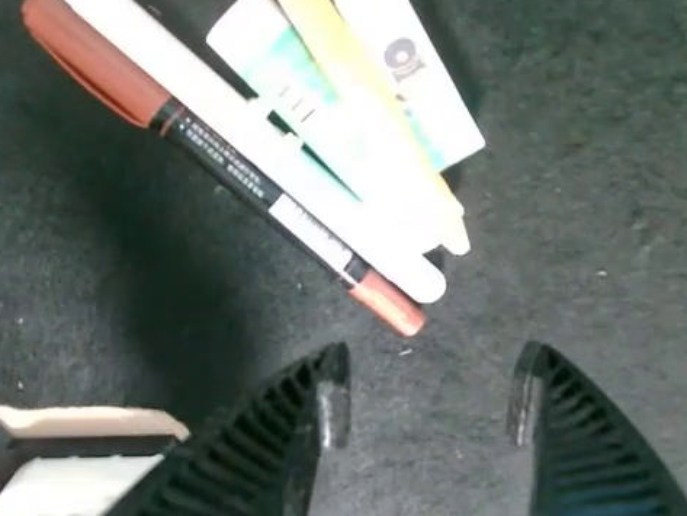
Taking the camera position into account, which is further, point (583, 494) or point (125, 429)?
point (125, 429)

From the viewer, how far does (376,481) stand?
0.851 feet

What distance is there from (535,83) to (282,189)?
0.285ft

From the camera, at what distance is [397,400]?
246mm

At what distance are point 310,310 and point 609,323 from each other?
108 mm

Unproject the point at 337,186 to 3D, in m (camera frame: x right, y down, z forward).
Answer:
(-0.002, -0.022, 0.202)

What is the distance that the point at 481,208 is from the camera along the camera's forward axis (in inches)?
8.74

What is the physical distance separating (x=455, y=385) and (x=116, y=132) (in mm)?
146

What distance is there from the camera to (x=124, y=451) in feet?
0.793

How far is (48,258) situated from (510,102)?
0.522 feet

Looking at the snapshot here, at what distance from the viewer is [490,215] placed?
0.223 meters

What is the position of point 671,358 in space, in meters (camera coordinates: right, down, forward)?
(0.121, 0.037, 0.241)

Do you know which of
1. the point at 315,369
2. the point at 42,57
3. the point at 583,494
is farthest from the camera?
the point at 42,57

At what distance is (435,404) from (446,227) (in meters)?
0.077

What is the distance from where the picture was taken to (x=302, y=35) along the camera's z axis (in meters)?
0.183

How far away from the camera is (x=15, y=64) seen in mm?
202

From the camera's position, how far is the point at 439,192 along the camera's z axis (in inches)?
7.91

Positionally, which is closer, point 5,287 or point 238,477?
point 238,477

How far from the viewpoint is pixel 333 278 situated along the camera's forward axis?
228 mm

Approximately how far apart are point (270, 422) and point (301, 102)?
4.30 inches

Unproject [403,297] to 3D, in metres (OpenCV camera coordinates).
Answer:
(0.020, 0.013, 0.220)

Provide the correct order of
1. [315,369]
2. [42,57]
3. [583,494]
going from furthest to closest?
1. [42,57]
2. [315,369]
3. [583,494]

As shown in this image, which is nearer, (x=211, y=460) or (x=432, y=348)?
(x=211, y=460)
